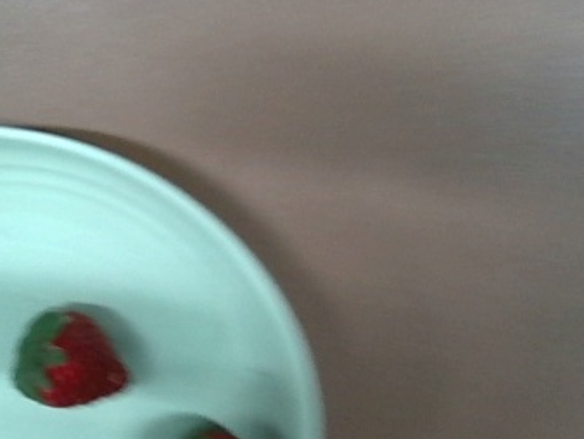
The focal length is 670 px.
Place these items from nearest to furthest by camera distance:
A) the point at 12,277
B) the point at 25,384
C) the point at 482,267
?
the point at 25,384 < the point at 12,277 < the point at 482,267

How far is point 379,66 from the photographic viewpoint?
0.693 feet

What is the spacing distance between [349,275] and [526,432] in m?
0.091

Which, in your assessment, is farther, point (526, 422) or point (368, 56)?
point (526, 422)

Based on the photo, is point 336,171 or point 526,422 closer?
point 336,171

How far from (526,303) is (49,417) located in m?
0.170

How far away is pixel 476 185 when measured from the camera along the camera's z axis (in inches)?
8.79

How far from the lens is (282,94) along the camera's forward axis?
0.691ft

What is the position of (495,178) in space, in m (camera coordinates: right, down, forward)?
(0.063, -0.012, 0.223)

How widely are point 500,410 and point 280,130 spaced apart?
0.420 feet

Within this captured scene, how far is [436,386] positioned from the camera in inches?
9.47

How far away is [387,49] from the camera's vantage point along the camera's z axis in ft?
0.690

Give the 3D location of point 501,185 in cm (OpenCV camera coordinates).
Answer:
(6.5, -1.0, 22.4)

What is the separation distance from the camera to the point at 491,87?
0.709 ft

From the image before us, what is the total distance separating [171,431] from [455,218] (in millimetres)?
120

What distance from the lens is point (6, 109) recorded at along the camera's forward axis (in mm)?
204

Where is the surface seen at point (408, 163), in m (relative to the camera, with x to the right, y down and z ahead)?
(0.036, -0.017, 0.219)

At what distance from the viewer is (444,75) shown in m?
0.214

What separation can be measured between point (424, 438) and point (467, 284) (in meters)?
0.061

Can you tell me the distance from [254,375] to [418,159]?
0.087 m

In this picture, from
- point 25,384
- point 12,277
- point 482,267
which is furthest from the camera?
point 482,267

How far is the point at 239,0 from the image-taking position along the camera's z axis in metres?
0.203
